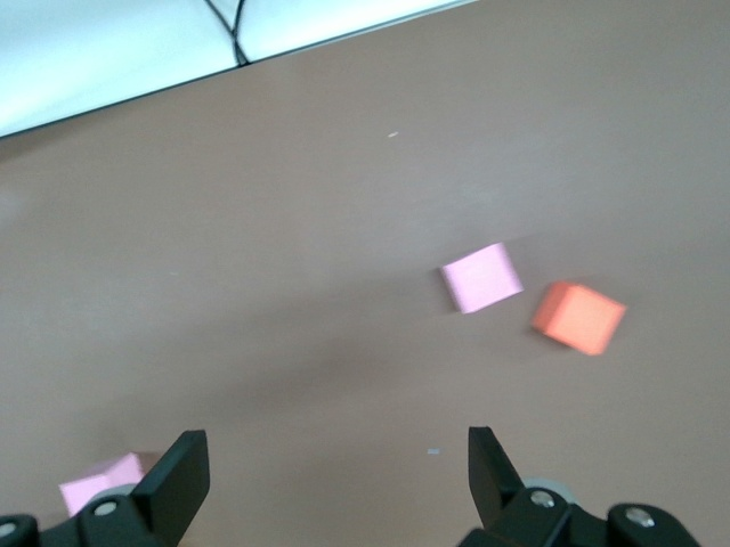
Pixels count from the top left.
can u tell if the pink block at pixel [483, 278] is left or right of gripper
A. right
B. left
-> A
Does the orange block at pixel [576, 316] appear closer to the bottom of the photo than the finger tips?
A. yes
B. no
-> B
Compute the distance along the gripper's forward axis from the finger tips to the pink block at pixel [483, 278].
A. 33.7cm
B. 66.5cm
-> A
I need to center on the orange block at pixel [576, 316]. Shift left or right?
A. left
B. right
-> B
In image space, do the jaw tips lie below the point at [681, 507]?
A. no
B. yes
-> A
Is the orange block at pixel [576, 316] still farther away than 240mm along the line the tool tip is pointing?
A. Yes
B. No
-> A
